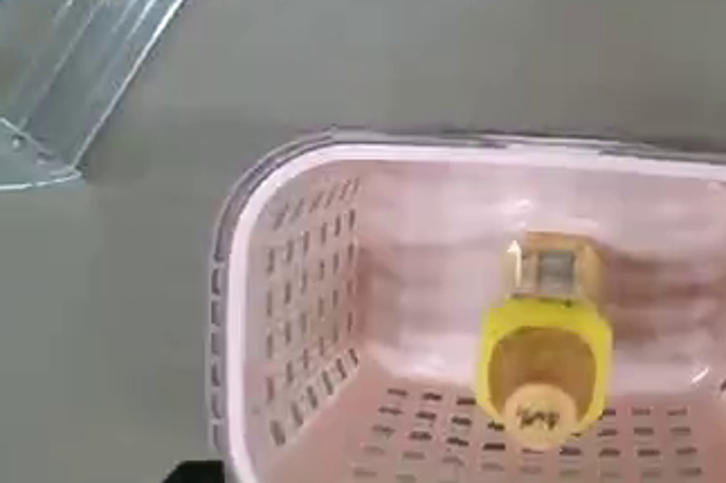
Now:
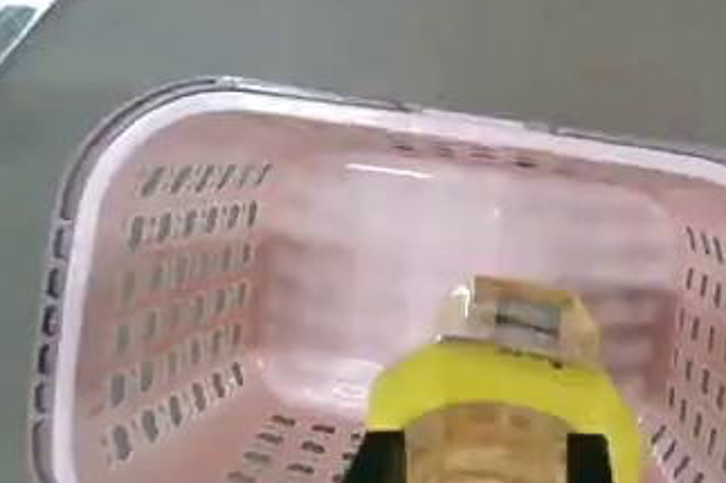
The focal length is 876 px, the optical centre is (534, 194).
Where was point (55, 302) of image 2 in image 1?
[218, 328]
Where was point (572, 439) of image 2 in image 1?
on the gripper
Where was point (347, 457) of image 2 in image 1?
[455, 420]
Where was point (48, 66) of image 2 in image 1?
[157, 99]
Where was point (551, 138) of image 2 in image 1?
[620, 159]
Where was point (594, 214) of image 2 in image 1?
[655, 191]
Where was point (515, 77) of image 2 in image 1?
[574, 72]
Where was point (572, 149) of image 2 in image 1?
[638, 167]
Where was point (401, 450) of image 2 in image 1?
on the gripper
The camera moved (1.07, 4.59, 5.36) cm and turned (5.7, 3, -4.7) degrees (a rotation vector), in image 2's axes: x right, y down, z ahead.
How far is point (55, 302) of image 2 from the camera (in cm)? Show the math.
Same point in image 1: (218, 328)
Lens distortion: small
Corrected for the turn = (218, 328) rotated by (-5.7, -3, 4.7) degrees = (144, 393)
Parallax in y = 393 - 302 = 91 px
Pixels from centre = 393 - 194 = 199 px
Depth = (focal length · move down - pixels from centre · move ahead) / parallax = (876 · 4.59 - 199 · 5.36) / 91 = (4020.84 - 1066.64) / 91 = 2954.2 / 91 = 32.5 cm
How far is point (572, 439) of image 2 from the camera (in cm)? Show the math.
Same point in image 1: it moves with the camera, so can't triangulate
Depth by eye ≈ 14.4 cm
